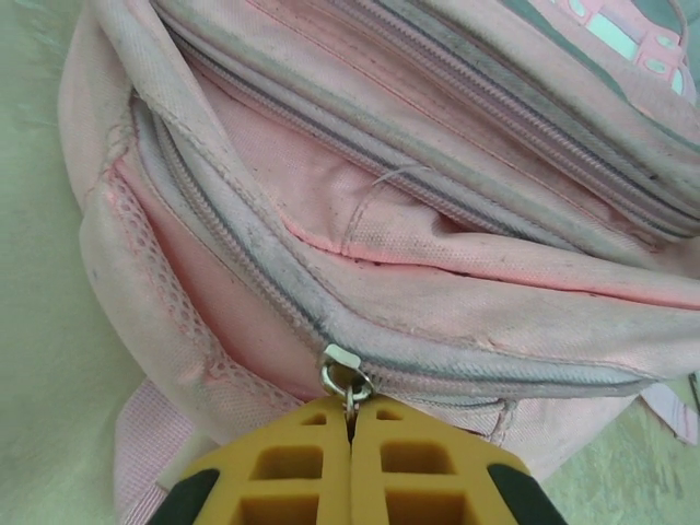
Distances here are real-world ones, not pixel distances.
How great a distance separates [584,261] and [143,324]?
107 mm

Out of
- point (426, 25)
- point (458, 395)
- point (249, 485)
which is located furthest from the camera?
point (426, 25)

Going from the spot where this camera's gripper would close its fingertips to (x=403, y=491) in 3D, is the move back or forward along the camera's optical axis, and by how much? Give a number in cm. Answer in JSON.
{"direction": "back", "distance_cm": 3.5}

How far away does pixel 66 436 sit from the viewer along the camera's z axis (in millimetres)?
138

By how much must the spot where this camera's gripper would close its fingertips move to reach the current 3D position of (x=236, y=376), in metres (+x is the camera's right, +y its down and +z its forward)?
(-0.027, -0.007, 0.007)

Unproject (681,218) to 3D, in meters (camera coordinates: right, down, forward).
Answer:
(0.099, -0.012, 0.124)

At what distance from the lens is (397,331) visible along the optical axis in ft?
0.28

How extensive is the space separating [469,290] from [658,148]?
7.2 centimetres

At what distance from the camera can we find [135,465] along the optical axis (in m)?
0.14

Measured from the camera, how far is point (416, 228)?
10.3 centimetres

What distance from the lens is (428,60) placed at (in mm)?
114

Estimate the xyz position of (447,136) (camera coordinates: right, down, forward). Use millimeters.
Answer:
(28, -34, 116)

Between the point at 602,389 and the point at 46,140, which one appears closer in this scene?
the point at 602,389

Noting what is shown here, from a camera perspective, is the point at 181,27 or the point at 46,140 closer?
the point at 181,27

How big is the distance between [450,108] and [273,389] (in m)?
0.09

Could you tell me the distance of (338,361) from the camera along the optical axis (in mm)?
81

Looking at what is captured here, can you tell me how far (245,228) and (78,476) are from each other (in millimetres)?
111

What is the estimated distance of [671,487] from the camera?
0.914ft

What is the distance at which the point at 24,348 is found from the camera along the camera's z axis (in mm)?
139

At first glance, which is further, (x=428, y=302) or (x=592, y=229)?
(x=592, y=229)

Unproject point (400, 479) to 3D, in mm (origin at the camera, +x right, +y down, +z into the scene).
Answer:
(8, 32, 61)

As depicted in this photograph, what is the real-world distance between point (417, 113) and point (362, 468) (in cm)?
9.0

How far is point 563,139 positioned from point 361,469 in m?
0.10

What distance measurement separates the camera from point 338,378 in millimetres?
84

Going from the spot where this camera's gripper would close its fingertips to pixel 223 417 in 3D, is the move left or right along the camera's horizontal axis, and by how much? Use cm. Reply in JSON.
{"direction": "left", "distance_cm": 3.0}

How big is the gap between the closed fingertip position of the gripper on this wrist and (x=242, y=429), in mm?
27

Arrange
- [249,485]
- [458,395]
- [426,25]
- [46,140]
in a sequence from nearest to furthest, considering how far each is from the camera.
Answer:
[249,485] < [458,395] < [426,25] < [46,140]
